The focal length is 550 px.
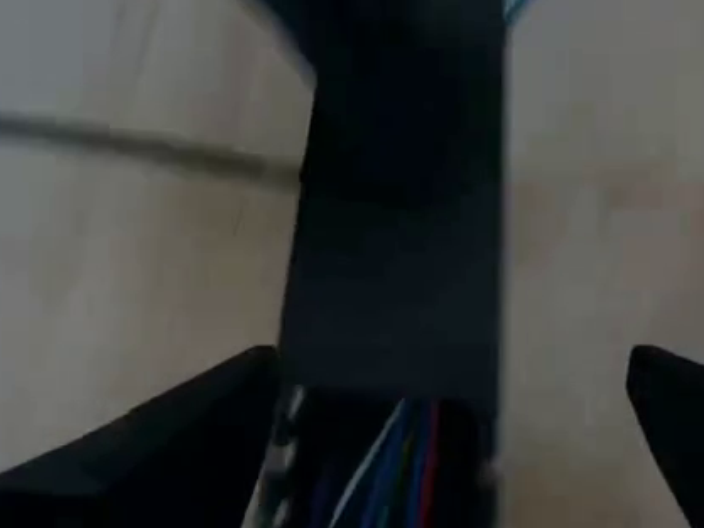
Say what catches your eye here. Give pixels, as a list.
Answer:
- cables (394, 473)

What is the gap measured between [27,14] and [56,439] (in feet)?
0.57

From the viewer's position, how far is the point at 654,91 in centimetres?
19.3

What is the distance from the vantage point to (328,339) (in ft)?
0.56

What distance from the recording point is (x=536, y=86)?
0.20 m

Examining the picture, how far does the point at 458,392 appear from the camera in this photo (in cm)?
16.2

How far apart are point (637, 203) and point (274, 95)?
5.42 inches

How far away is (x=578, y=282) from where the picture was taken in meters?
0.17

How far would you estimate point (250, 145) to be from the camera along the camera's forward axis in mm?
205

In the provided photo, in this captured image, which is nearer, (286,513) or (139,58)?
(286,513)

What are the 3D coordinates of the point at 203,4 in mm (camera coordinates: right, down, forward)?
(-60, -107, 233)

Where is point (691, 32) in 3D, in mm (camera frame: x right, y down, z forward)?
(133, -91, 201)

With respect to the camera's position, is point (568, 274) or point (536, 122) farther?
point (536, 122)

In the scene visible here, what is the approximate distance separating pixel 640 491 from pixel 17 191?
0.23 m

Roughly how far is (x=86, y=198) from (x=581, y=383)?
0.18 meters

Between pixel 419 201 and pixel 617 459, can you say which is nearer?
pixel 617 459

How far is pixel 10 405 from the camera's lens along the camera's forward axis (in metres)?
0.18

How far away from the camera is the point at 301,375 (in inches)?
6.64
